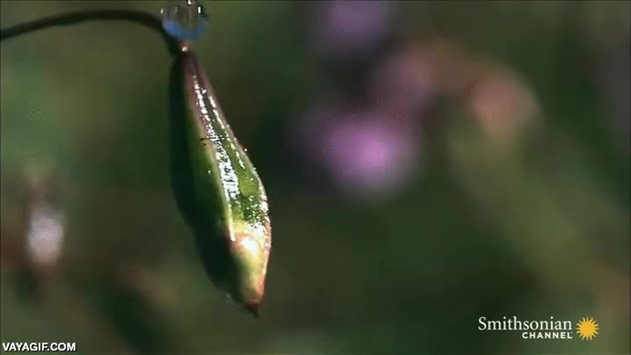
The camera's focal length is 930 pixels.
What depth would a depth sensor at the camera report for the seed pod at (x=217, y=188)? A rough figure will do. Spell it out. Eight centimetres.
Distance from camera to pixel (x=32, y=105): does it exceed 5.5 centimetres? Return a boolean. True
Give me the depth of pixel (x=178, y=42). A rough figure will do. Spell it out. Nine centimetres.
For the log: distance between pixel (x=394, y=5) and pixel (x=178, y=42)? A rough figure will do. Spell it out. Two centimetres.
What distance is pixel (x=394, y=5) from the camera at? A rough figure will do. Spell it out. Nine centimetres.
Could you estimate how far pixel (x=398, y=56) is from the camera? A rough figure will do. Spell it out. Nine centimetres.
